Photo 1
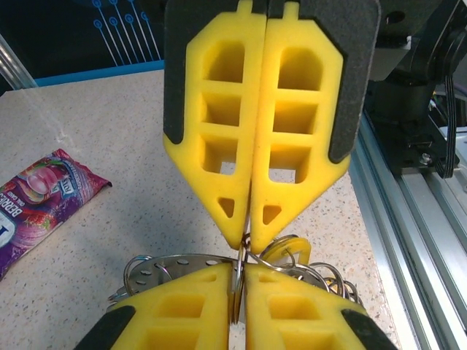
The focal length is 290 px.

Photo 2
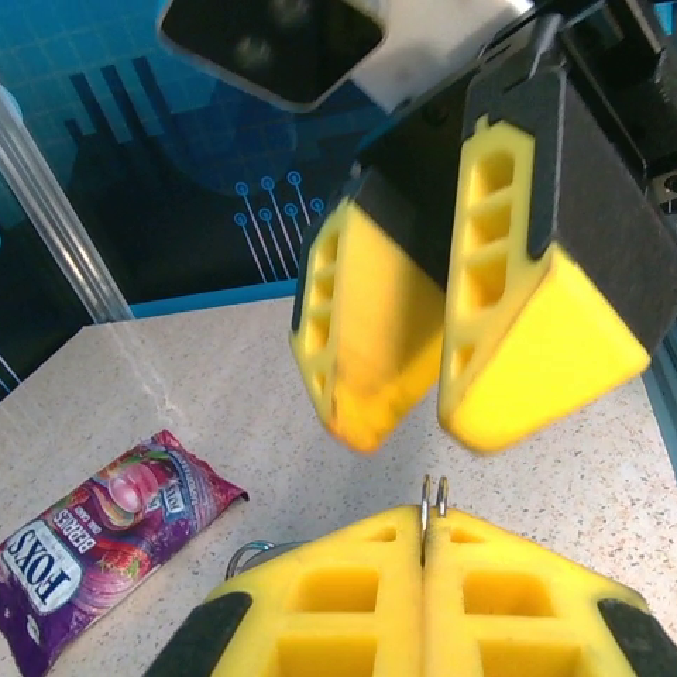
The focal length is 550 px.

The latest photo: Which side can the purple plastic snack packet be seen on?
left
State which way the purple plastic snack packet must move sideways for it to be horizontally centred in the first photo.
right
